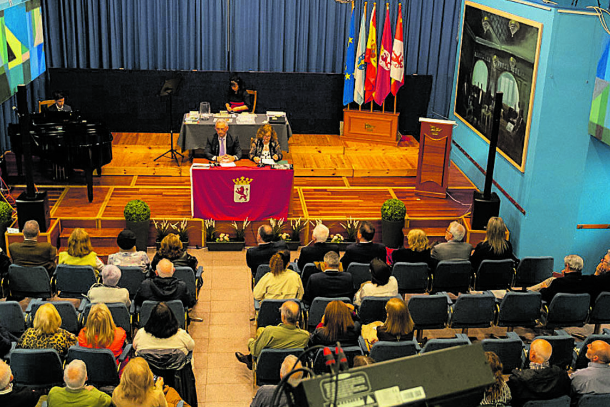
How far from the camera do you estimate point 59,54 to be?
1350 centimetres

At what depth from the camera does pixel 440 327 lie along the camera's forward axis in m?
7.04

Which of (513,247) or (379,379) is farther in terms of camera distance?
(513,247)

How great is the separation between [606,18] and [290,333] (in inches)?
219

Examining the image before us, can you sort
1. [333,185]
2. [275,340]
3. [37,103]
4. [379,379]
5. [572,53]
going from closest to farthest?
[379,379], [275,340], [572,53], [333,185], [37,103]

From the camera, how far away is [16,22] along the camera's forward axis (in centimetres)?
1019

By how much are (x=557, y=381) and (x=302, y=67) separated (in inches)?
387

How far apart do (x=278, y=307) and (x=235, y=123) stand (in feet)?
18.5

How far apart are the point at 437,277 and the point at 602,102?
125 inches

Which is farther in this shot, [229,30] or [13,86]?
[229,30]

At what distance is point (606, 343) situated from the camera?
540 centimetres

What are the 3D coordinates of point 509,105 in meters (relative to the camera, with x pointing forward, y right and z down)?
(10.16, 2.93, -1.41)

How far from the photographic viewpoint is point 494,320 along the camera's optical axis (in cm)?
707

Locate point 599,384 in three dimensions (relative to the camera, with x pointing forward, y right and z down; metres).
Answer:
(5.46, 2.23, 1.37)

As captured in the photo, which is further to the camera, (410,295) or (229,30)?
(229,30)

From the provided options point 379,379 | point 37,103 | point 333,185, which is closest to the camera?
point 379,379

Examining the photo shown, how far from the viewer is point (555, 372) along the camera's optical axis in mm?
5363

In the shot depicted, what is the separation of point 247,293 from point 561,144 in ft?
14.5

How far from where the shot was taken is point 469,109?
12.0m

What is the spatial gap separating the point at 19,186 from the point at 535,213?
24.8 ft

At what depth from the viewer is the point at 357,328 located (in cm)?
612

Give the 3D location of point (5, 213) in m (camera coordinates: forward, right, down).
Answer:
(8.83, -3.69, 0.12)

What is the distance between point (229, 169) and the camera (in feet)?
31.7
